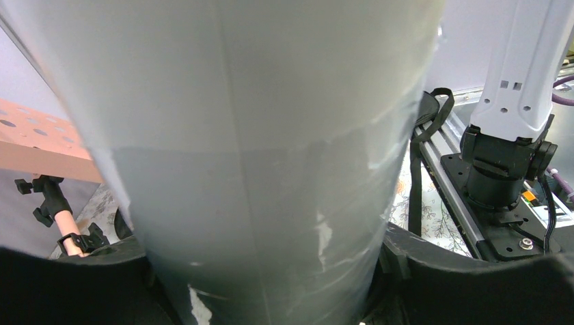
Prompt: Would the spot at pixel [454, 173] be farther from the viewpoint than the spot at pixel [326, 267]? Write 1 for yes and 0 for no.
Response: 1

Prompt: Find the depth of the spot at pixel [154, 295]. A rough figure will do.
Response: 8cm.

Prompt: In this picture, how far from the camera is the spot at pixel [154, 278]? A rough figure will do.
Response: 8cm.

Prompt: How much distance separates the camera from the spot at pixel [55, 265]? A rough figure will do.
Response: 4cm.

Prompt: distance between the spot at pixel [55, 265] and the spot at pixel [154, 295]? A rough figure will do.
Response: 4cm.

